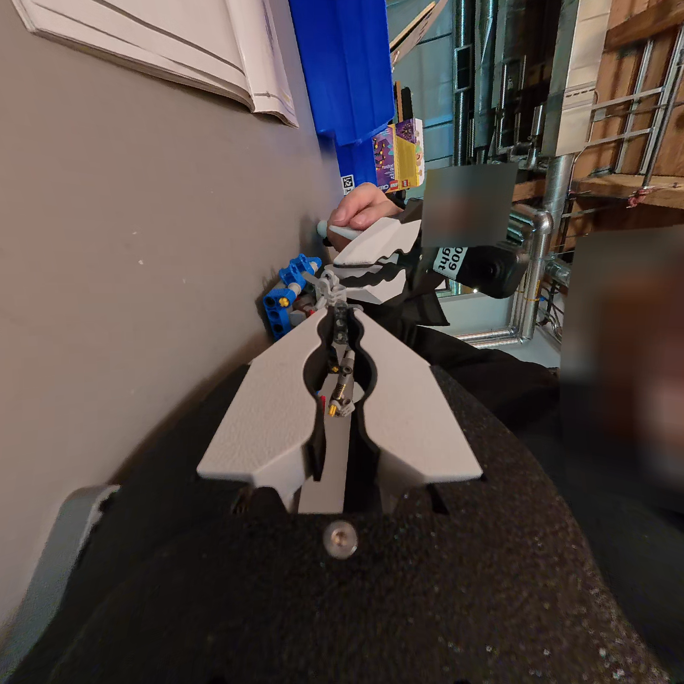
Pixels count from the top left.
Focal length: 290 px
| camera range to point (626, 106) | 10 feet |
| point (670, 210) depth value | 9 feet |
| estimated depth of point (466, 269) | 1 foot |
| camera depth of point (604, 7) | 8 feet |
